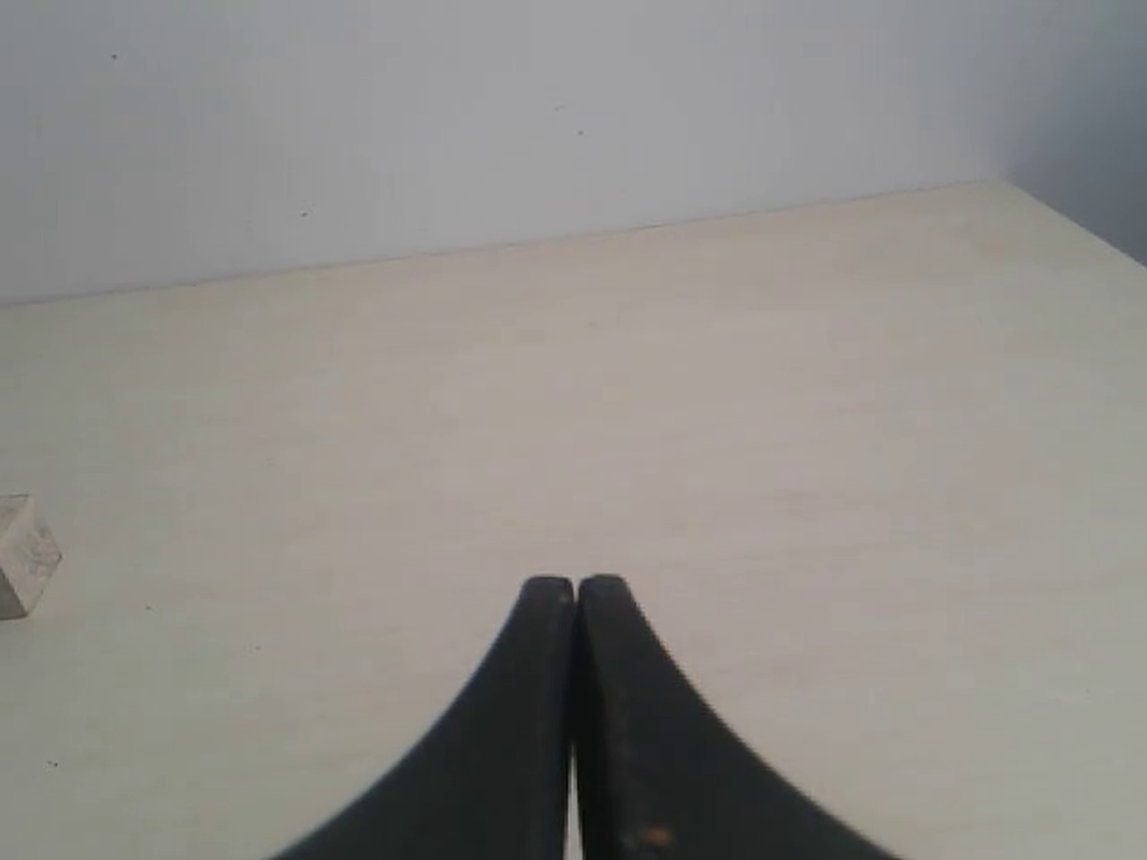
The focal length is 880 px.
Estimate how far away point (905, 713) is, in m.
0.303
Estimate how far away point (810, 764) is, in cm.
29.0
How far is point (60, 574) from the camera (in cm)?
40.2
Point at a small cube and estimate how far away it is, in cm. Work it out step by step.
Location: (29, 554)
Edges: (31, 498), (31, 610)
Size in the image = 610 - 498 = 112 px
Actual size ≈ 4.8 cm
Depth = focal length × actual size / size in the image = 880 × 4.8 / 112 = 37.7 cm
